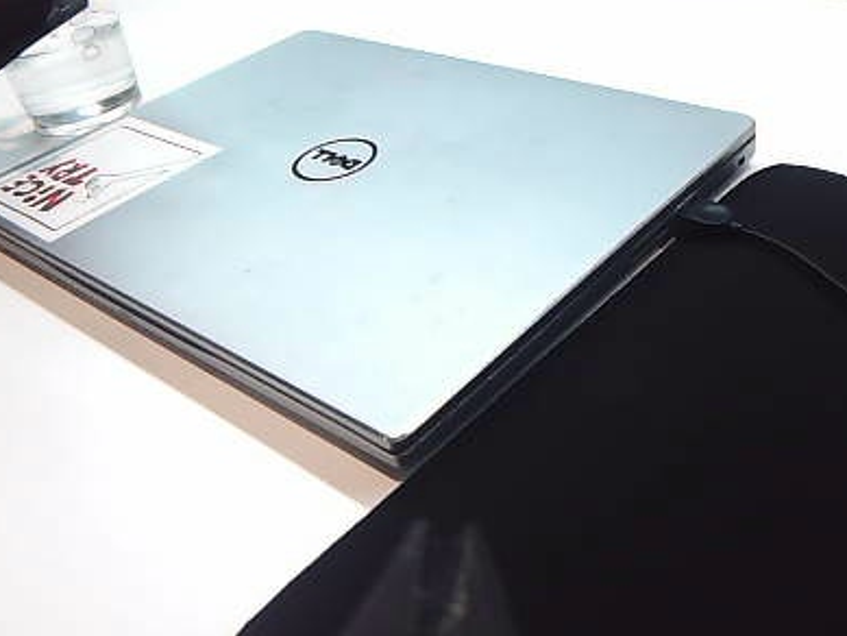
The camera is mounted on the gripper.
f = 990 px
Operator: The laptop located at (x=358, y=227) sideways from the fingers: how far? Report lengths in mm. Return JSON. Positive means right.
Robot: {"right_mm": -73}
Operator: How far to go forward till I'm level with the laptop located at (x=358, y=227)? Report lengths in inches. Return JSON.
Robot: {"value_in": 11}
